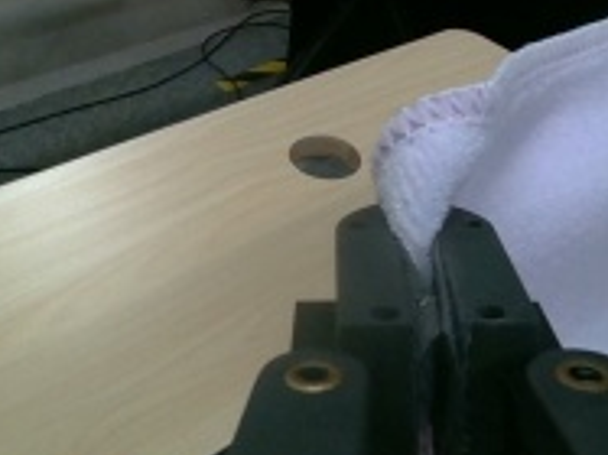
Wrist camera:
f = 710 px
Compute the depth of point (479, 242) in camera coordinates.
Looks like 9.7 cm.

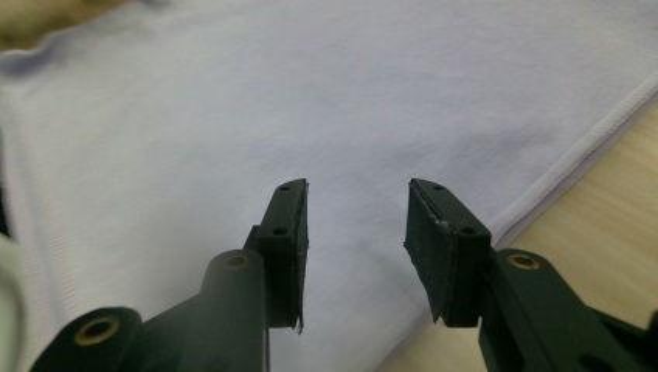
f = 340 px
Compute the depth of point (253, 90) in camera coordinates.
Looks like 22.4 cm.

